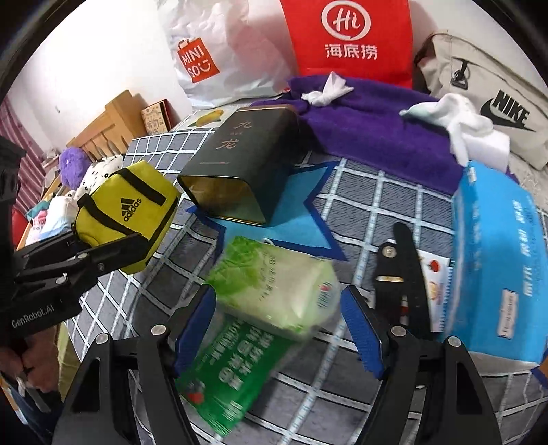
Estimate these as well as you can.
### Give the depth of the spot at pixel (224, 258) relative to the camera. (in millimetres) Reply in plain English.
The camera depth at the spot at pixel (224, 258) is 144 mm.

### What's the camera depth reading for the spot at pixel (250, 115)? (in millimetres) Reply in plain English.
The depth of the spot at pixel (250, 115) is 197 mm.

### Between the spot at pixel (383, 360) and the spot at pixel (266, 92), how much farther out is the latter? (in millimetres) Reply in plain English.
The additional distance from the camera to the spot at pixel (266, 92), beyond the spot at pixel (383, 360), is 295 mm.

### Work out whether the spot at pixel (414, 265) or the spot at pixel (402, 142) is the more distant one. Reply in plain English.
Looking at the spot at pixel (414, 265) and the spot at pixel (402, 142), the one further back is the spot at pixel (402, 142).

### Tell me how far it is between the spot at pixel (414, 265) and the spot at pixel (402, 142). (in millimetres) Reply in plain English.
Going straight from the spot at pixel (414, 265) to the spot at pixel (402, 142) covers 117 mm.

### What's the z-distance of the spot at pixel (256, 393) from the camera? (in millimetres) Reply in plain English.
The spot at pixel (256, 393) lies at roughly 106 mm from the camera.

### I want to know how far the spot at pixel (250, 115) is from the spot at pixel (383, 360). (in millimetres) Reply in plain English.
The vector from the spot at pixel (250, 115) to the spot at pixel (383, 360) has a length of 229 mm.

